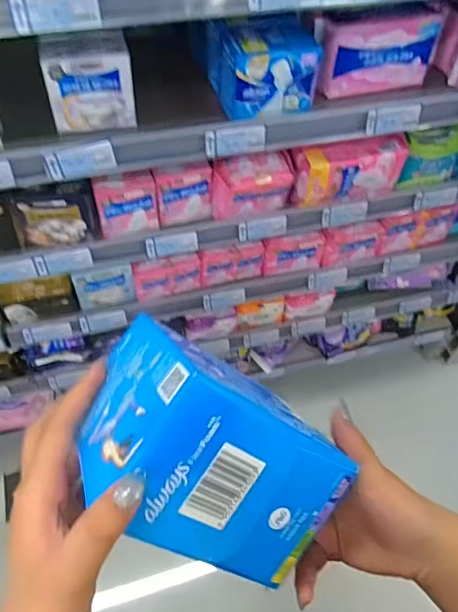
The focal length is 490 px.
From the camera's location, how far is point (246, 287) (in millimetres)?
1098

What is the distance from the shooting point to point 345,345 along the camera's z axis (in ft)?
4.823

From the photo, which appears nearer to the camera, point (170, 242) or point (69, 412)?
point (69, 412)

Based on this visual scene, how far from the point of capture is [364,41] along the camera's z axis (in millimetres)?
767

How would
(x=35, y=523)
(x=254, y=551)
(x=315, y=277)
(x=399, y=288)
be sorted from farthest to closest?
(x=399, y=288), (x=315, y=277), (x=254, y=551), (x=35, y=523)

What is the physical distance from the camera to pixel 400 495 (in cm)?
29.3

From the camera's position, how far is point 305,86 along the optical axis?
2.364 ft

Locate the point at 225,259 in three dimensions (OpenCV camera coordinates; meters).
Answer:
(-0.008, -0.097, 1.032)

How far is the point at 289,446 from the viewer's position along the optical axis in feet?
0.823

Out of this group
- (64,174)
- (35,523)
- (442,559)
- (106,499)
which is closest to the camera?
(106,499)

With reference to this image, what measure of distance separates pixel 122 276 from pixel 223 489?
2.572 feet

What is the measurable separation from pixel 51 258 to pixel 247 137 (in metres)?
0.388

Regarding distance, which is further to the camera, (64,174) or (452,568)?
(64,174)

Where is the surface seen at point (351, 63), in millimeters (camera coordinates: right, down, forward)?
(192, -379, 779)

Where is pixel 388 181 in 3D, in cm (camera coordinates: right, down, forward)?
(29.8, -23.3, 93.0)

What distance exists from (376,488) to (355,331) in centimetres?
122.3

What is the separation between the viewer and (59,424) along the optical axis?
0.868ft

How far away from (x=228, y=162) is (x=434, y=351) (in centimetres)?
114.4

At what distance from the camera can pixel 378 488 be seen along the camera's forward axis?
290mm

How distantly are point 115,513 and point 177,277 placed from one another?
82.8 cm

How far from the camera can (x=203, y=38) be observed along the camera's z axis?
815 millimetres

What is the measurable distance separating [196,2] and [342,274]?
70.4 centimetres

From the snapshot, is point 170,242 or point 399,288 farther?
point 399,288
